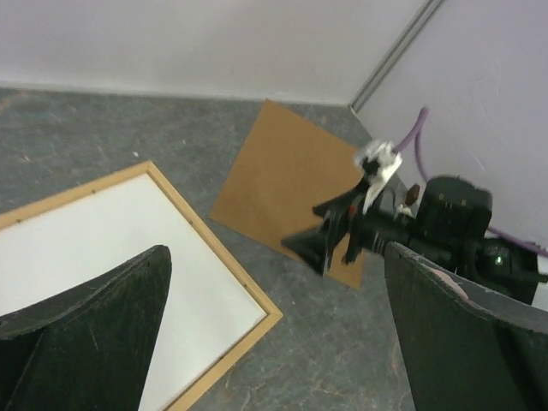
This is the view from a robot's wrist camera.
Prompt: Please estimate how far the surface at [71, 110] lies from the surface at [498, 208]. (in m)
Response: Best guess: 0.872 m.

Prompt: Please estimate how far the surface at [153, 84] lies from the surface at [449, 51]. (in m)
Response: Best guess: 0.669 m.

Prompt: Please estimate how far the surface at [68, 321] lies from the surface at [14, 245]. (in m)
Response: Best guess: 0.486 m.

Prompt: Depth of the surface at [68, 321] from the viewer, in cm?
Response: I'd say 7.8 cm.

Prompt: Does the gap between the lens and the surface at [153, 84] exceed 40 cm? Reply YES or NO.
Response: YES

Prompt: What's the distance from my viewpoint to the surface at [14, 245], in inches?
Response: Close to 18.5 in.

